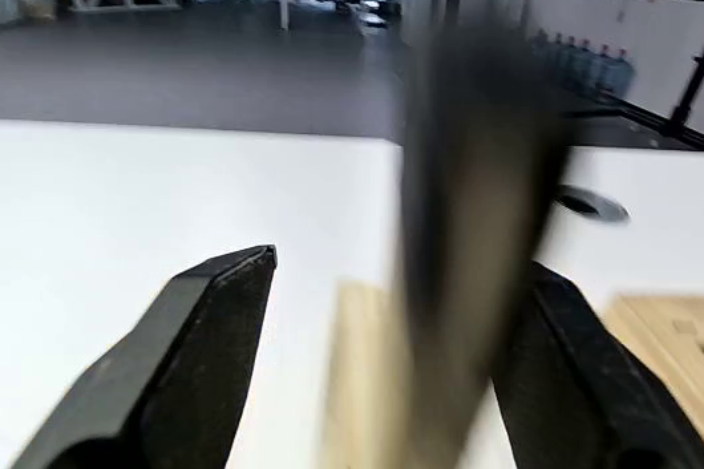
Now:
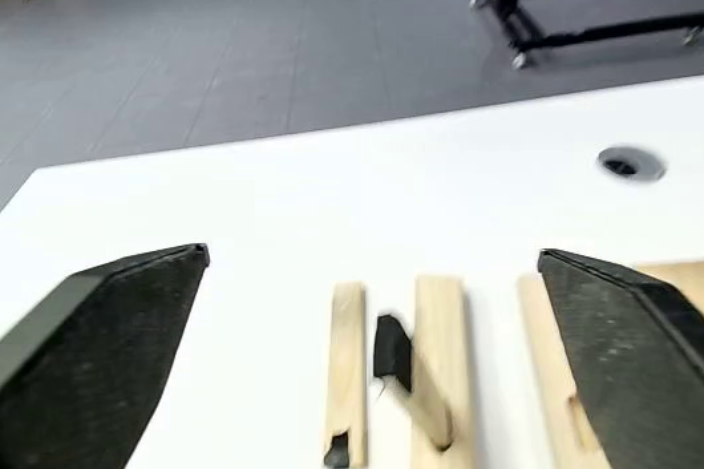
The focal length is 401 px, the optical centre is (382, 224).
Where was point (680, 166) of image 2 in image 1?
[640, 216]
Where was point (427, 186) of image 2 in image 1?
[353, 199]
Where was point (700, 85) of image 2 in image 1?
[638, 157]
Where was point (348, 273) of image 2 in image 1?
hidden
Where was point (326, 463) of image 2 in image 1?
out of view
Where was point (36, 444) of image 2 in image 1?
on the gripper
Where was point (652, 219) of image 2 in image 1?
[629, 260]
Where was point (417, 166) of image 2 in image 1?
[343, 179]
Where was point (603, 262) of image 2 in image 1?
on the gripper
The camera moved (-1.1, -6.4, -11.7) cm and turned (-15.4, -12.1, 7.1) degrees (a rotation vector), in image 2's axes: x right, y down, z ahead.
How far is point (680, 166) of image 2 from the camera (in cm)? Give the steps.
Match in image 1: (640, 216)
Lens distortion: small
With the camera's turn undone = (640, 216) rotated by (15.4, 12.1, -7.1) degrees = (792, 45)
Parallax in y = 45 - 166 = -121 px
Pixels from centre = 45 - 224 = -179 px
Depth = (focal length · move down - pixels from centre · move ahead) / parallax = (401 · (-6.4) - (-179) · (-11.7)) / (-121) = (-2566.4 - 2094.3) / (-121) = -4660.7 / (-121) = 38.5 cm
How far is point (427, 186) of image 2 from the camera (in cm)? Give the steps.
Match in image 1: (353, 199)
Lens distortion: small
With the camera's turn undone = (353, 199) rotated by (15.4, 12.1, -7.1) degrees = (429, 84)
Parallax in y = 84 - 186 = -102 px
Pixels from centre = 84 - 224 = -140 px
Depth = (focal length · move down - pixels from centre · move ahead) / parallax = (401 · (-6.4) - (-140) · (-11.7)) / (-102) = (-2566.4 - 1638) / (-102) = -4204.4 / (-102) = 41.2 cm
